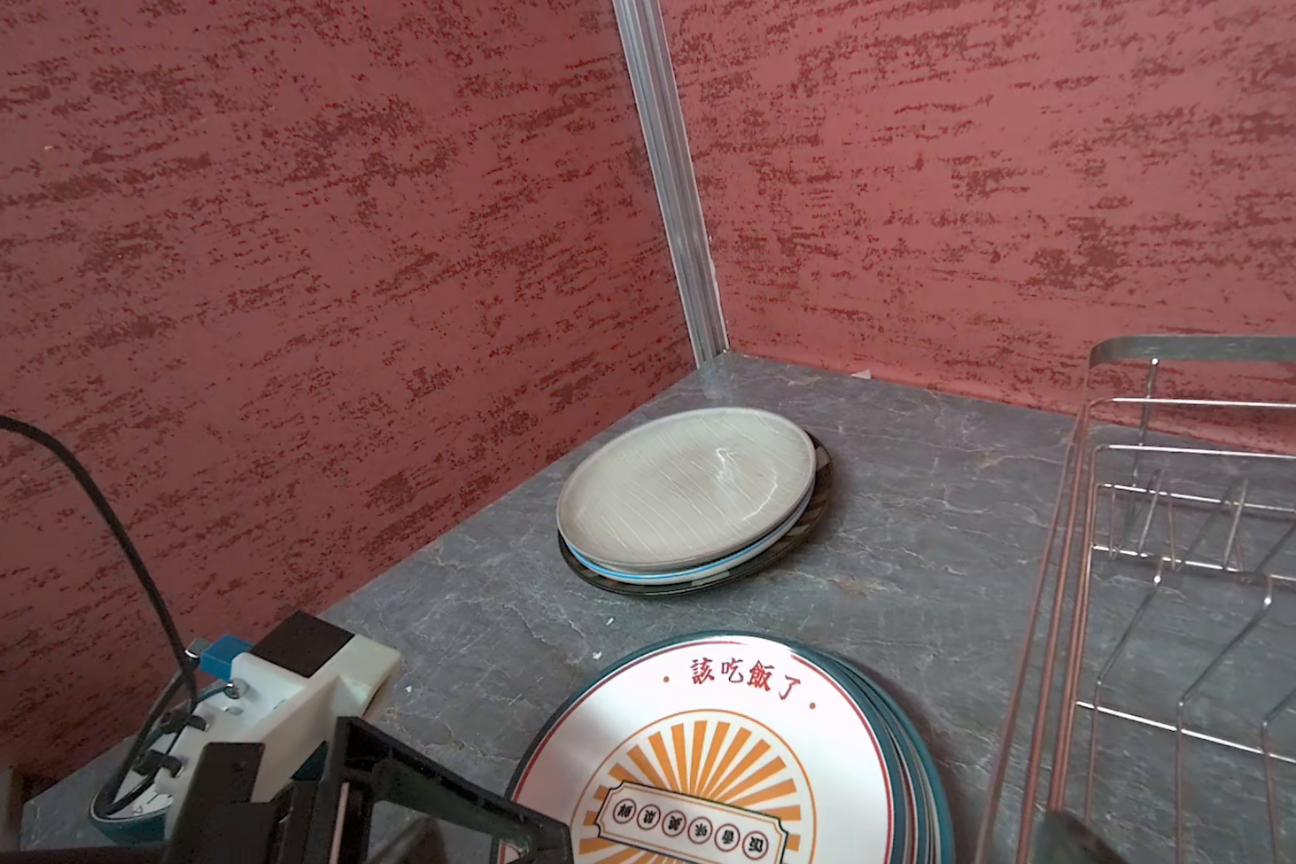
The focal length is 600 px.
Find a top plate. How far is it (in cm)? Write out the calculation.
Location: (690, 486)
Edges: (560, 529), (813, 448)
Size in the image = √((813 - 560)² + (529 - 448)²) = 266 px
Actual size ≈ 20.4 cm
Distance = focal length · actual size / size in the image = 600 · 20.4 / 266 = 46.0 cm
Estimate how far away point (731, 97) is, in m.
0.604
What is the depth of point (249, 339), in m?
0.469
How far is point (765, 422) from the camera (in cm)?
51.6
